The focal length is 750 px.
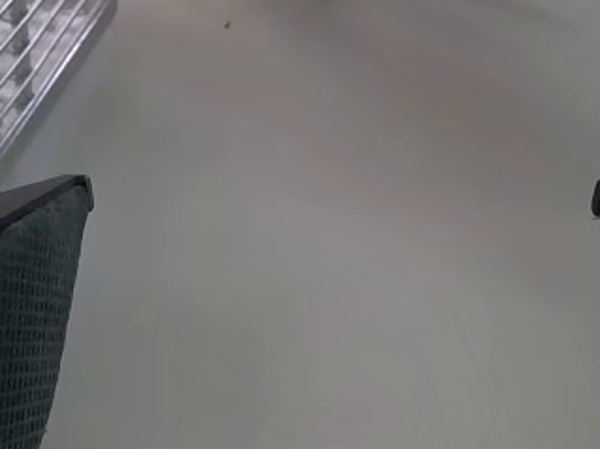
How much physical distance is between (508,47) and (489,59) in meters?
0.013

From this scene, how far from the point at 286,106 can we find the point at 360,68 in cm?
3.7

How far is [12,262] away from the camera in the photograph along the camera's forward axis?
2.92 inches

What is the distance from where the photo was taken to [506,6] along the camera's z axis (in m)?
0.314

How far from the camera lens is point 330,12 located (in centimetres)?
28.6

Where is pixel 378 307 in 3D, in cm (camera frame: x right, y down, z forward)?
(2.2, 2.3, 21.3)

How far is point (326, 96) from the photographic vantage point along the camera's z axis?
260 mm

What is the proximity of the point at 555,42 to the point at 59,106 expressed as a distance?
0.665ft

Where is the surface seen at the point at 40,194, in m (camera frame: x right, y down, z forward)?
(-0.031, -0.004, 0.088)

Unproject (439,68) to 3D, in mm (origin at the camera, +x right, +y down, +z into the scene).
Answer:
(53, -60, 281)

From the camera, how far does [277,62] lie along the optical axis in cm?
26.4

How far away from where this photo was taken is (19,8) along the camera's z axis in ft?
0.608

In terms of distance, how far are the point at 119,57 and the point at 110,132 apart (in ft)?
0.113

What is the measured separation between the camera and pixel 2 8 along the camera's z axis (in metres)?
0.161

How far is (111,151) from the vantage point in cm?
22.6

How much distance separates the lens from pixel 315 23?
0.920ft
